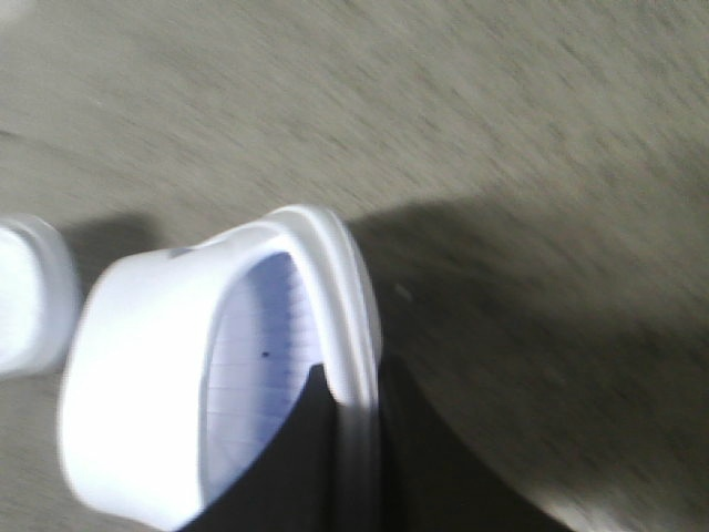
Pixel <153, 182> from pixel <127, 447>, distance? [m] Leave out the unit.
0.279

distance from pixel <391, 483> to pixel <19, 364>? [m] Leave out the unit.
0.254

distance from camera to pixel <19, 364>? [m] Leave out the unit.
0.261

